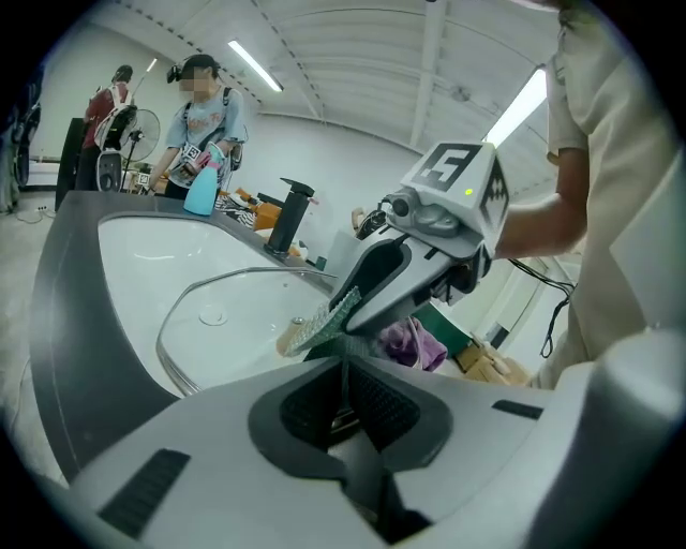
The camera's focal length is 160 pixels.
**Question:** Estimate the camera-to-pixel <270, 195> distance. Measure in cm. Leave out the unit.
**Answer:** 308

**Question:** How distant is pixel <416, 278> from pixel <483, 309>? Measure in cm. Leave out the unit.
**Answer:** 356

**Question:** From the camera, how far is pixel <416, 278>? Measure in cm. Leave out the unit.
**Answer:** 12

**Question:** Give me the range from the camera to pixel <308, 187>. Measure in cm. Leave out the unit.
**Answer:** 36

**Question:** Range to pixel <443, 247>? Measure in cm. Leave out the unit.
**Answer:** 11

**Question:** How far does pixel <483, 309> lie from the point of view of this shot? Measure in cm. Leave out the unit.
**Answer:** 244

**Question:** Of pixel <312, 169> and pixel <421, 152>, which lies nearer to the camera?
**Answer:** pixel <421, 152>

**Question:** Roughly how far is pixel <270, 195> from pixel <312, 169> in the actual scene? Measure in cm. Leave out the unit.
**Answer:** 105

